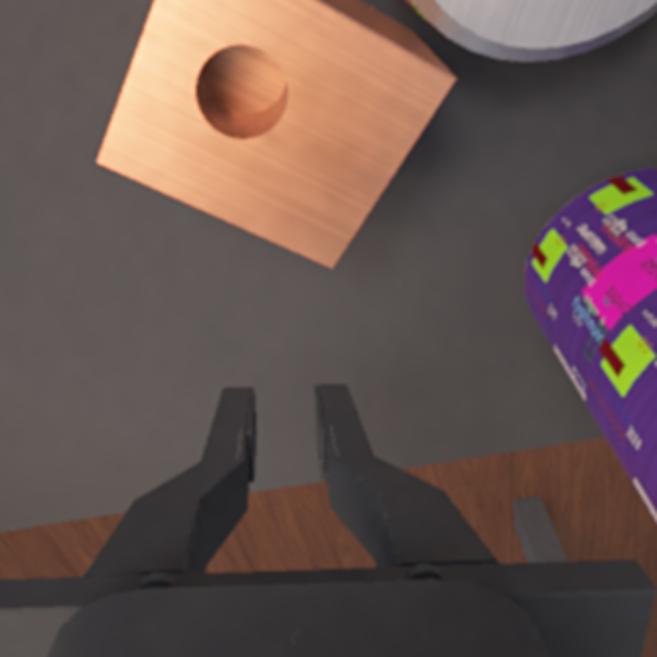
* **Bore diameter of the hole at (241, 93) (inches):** 0.8
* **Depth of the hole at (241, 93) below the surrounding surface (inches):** 0.8
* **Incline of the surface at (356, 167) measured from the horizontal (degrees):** 0
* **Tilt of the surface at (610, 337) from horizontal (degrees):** 90
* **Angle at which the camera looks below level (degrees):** 53
